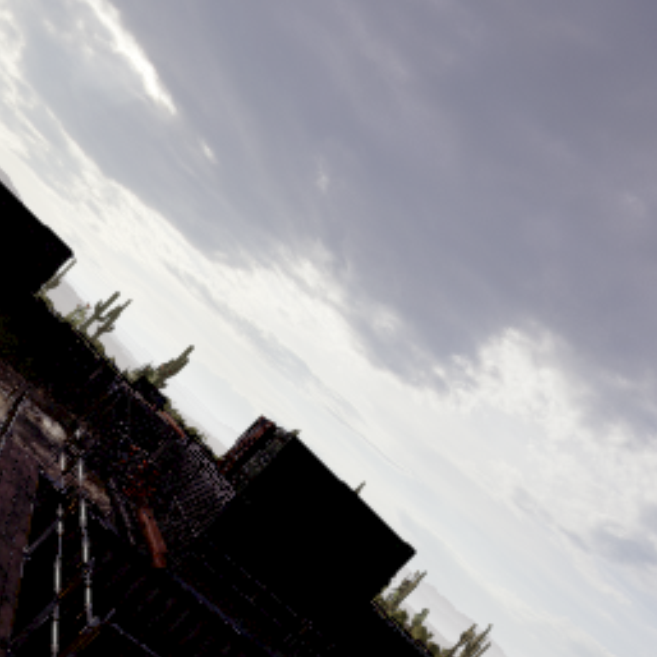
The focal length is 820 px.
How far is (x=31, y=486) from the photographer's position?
58.3 ft

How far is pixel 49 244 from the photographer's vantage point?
37.2 metres

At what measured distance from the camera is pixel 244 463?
94.3 feet

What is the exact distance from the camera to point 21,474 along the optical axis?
59.6 ft

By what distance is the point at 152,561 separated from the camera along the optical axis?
20.1 meters

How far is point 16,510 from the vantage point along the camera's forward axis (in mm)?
15170
